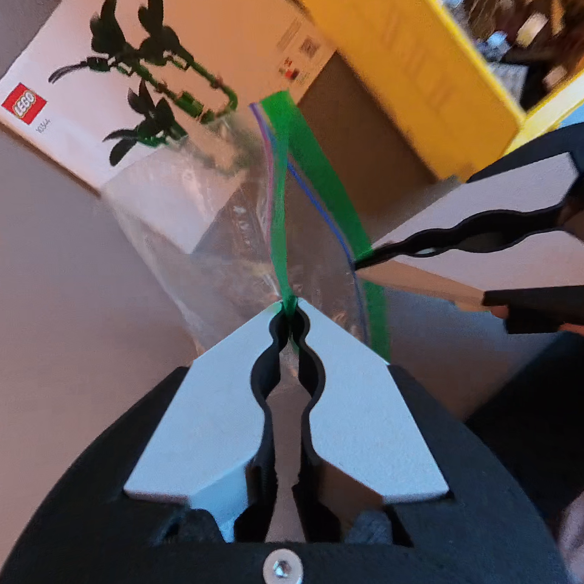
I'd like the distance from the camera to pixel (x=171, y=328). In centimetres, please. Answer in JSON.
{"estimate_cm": 25.9}
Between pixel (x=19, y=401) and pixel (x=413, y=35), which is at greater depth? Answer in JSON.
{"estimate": "pixel (x=19, y=401)"}
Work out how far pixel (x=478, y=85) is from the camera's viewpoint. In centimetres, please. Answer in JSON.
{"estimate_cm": 18.6}
